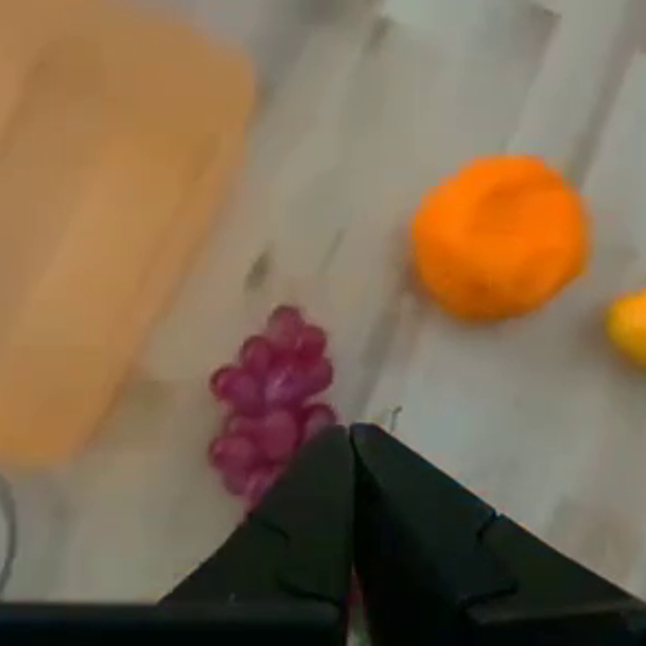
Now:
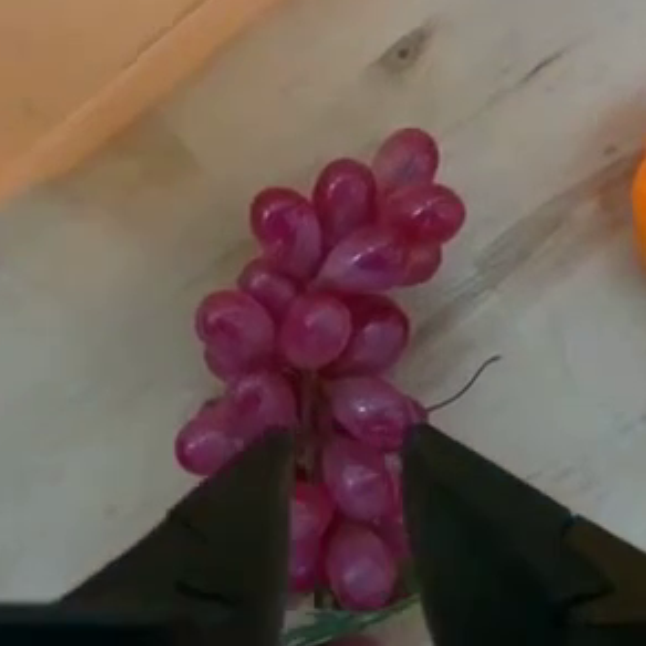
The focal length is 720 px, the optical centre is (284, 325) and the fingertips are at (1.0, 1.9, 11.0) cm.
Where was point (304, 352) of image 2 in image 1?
[276, 447]
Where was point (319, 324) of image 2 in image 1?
[276, 423]
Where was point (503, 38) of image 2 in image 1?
[310, 236]
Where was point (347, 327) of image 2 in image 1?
[293, 423]
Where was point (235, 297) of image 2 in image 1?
[225, 437]
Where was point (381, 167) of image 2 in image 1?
[270, 331]
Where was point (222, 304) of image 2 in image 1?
[219, 443]
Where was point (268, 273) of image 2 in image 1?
[238, 416]
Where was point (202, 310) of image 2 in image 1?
[209, 452]
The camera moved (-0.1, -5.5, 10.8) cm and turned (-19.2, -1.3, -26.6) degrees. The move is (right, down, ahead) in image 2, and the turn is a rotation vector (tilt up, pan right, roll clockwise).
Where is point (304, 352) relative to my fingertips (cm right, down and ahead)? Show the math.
Match in image 1: (276, 447)
Lens distortion: small
With the camera's turn undone = (276, 447) rotated by (19.2, 1.3, 26.6) degrees = (294, 199)
Shift in y = 199 − 352 = -153 px
Pixels from centre = 199 − 325 = -126 px
Depth = (focal length × move down − pixels from centre × move ahead) / shift = (720 × (-5.5) − (-126) × 10.8) / (-153) = (-3960 − (-1360.8)) / (-153) = -2599.2 / (-153) = 17.0 cm
Right of the camera = (x − centre x) × depth / focal length = (304 − 284) × 17.0 / 720 = 0.5 cm
Down from the camera = (y − centre y) × depth / focal length = (352 − 325) × 17.0 / 720 = 0.6 cm
Offset = (right, down, depth) − fingertips = (0.5, 0.6, 17.0) − (1.0, 1.9, 11.0) = (-0.5, -1.3, 6.0) cm
Is that point where the fingertips would close? no
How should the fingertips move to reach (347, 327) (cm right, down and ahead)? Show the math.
Match in image 1: (293, 423)
Lens distortion: small
With the camera's turn undone = (293, 423) rotated by (19.2, 1.3, 26.6) degrees = (320, 185)
Shift in y = 185 − 327 = -142 px
Pixels from centre = 185 − 325 = -140 px
Depth = (focal length × move down − pixels from centre × move ahead) / shift = (720 × (-5.5) − (-140) × 10.8) / (-142) = (-3960 − (-1512)) / (-142) = -2448 / (-142) = 17.2 cm
Right of the camera = (x − centre x) × depth / focal length = (347 − 284) × 17.2 / 720 = 1.5 cm
Down from the camera = (y − centre y) × depth / focal length = (327 − 325) × 17.2 / 720 = 0.0 cm
Offset = (right, down, depth) − fingertips = (1.5, 0.0, 17.2) − (1.0, 1.9, 11.0) = (0.5, -1.9, 6.2) cm
Is that point where the fingertips would close? no
